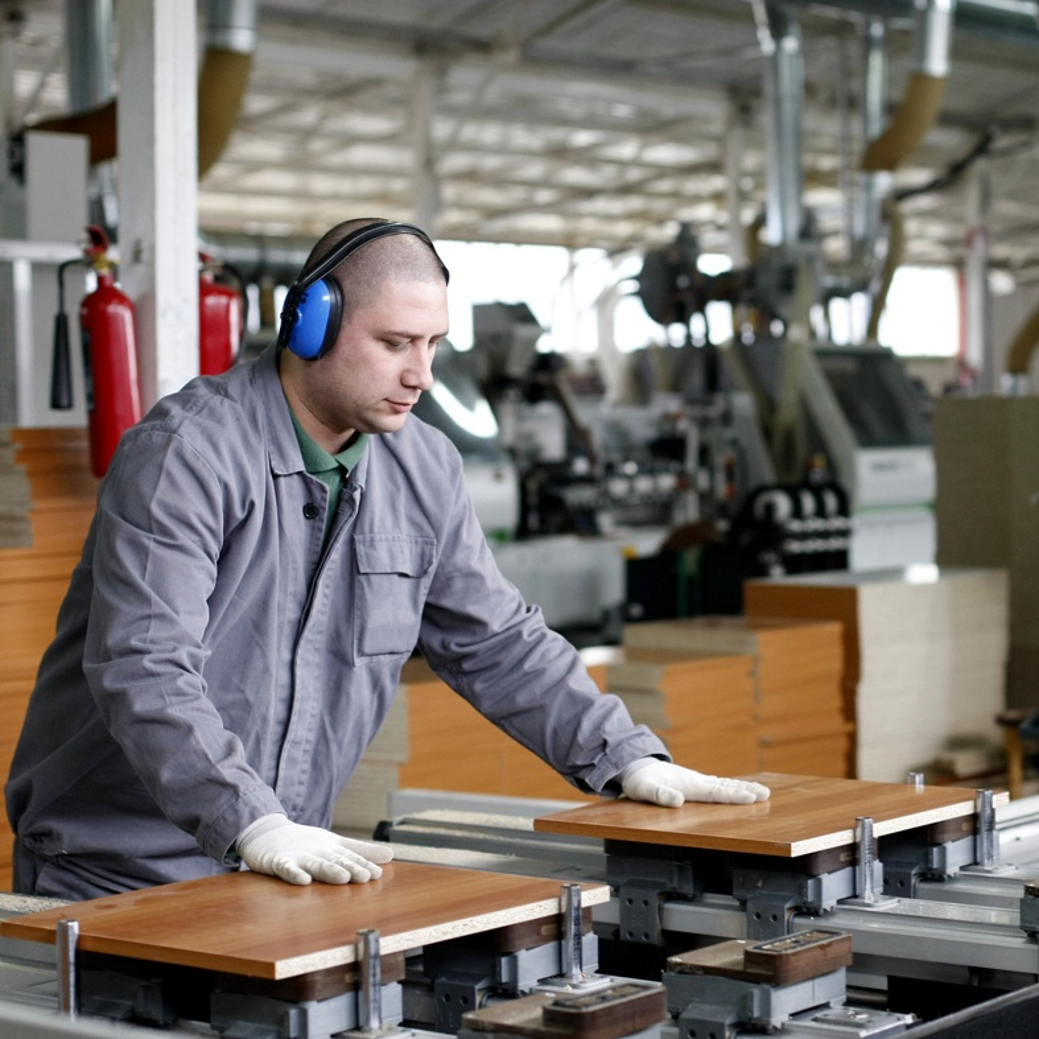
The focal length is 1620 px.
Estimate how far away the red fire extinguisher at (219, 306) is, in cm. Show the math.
Endpoints: (208, 254), (209, 375)
True size ≈ 28.1 cm
Apparent size = √((209 − 208)² + (375 − 254)²) = 121 px
Depth = focal length × true size / apparent size = 1620 × 28.1 / 121 = 376.2 cm
